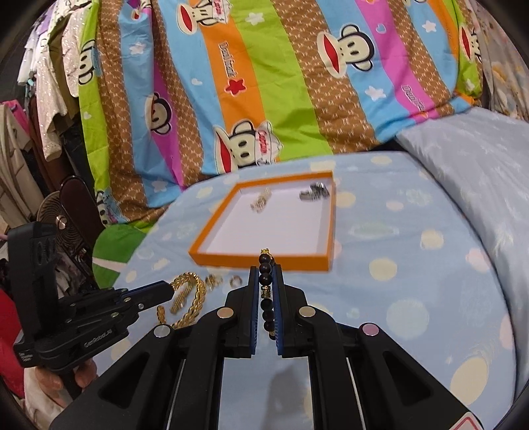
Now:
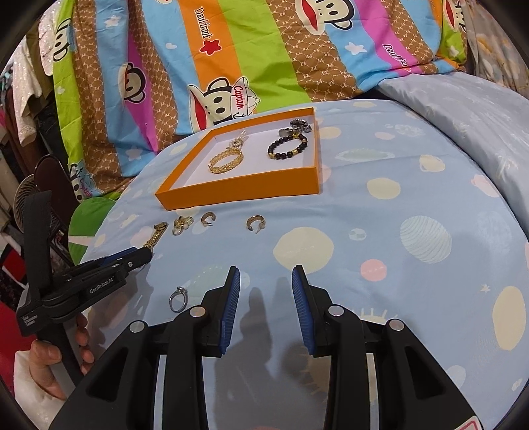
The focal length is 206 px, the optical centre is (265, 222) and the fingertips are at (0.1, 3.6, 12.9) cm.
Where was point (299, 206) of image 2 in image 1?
[311, 283]
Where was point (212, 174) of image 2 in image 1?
[239, 241]
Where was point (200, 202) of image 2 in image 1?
[228, 265]
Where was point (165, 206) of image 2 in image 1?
[196, 261]
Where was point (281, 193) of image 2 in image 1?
[298, 269]
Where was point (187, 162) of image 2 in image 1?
[215, 220]
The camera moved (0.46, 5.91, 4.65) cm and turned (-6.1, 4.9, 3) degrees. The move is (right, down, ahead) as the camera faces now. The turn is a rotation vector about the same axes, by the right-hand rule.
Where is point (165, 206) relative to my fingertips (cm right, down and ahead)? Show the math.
In image 1: (196, 261)
Lens distortion: too large to triangulate
Depth by eye ~ 25.8 cm
Right of the camera ~ -13.8 cm
Down from the camera ~ -2.2 cm
Offset = (right, down, depth) - fingertips = (-13.8, -2.2, 25.8) - (0.1, 3.6, 12.9) = (-13.9, -5.8, 12.9) cm
Would closing now pinch that exact spot? no
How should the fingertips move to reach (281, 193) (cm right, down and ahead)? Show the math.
In image 1: (298, 269)
Lens distortion: small
With the camera's turn undone = (298, 269) rotated by (6.1, -4.9, -3) degrees = (281, 245)
Disparity in y = 245 - 193 = 52 px
Pixels from centre = 245 - 222 = 23 px
Depth = (focal length * move down - pixels from centre * move ahead) / disparity = (206 * 5.91 - 23 * 4.65) / 52 = (1217.46 - 106.95) / 52 = 1110.51 / 52 = 21.4 cm
Right of the camera = (x - centre x) * depth / focal length = (281 - 265) * 21.4 / 206 = 1.7 cm
Down from the camera = (y - centre y) * depth / focal length = (193 - 222) * 21.4 / 206 = -3.0 cm
Offset = (right, down, depth) - fingertips = (1.7, -3.0, 21.4) - (0.1, 3.6, 12.9) = (1.6, -6.6, 8.5) cm
Would closing now pinch that exact spot? no
